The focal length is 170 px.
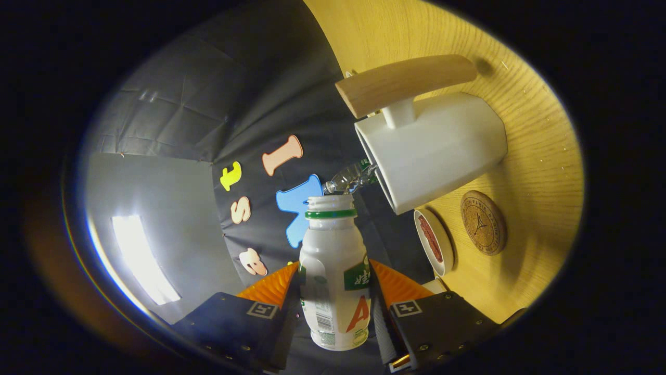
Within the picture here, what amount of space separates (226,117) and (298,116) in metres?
0.48

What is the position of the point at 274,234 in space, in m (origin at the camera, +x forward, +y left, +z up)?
(0.861, 0.347, -0.248)

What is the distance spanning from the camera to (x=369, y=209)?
713mm

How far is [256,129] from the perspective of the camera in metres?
0.90

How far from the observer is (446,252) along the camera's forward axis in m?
0.21

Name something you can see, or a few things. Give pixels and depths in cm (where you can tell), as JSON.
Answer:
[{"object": "white juice bottle", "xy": [334, 271], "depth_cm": 9.7}, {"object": "wooden table", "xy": [541, 172]}, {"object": "round cork coaster", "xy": [483, 222], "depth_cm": 11.9}, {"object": "bright light panel", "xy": [143, 260]}, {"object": "wooden handle", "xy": [406, 83]}, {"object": "white cup", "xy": [432, 151], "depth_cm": 7.6}]

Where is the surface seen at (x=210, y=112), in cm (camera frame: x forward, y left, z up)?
(68.4, 76.1, 55.6)

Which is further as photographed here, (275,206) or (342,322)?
(275,206)

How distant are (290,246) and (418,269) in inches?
24.77

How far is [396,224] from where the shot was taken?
0.67 m

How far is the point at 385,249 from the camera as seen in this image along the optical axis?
0.67 metres

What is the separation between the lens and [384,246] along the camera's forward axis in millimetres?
673

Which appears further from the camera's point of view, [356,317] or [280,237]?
[280,237]

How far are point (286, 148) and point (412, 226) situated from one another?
2.540ft

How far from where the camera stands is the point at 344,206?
108 mm

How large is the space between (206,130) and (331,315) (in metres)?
1.23

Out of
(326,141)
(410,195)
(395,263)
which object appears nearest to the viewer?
(410,195)

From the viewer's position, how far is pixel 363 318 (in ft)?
0.32
